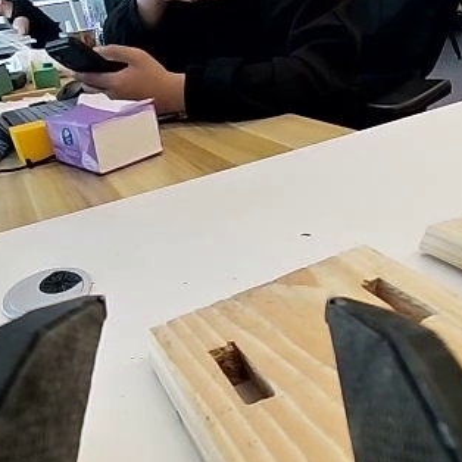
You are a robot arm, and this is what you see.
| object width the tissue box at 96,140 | 7 cm |
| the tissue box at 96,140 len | 14 cm |
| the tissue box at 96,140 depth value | 51 cm |
